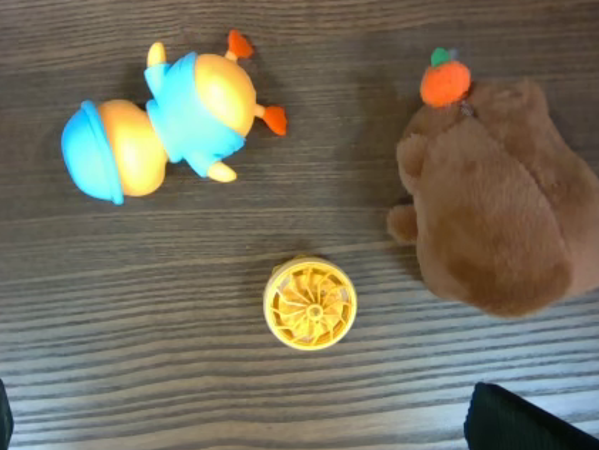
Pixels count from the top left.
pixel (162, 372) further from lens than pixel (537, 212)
Yep.
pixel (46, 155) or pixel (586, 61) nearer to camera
Pixel (46, 155).
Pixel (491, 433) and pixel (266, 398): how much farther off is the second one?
About 19.0 cm.
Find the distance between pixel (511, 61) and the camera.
About 28.3 cm.
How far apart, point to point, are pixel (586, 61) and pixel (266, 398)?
About 27.2 cm.
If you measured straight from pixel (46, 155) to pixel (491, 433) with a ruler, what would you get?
About 25.5 cm.
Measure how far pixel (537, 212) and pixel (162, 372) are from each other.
About 21.3 cm.
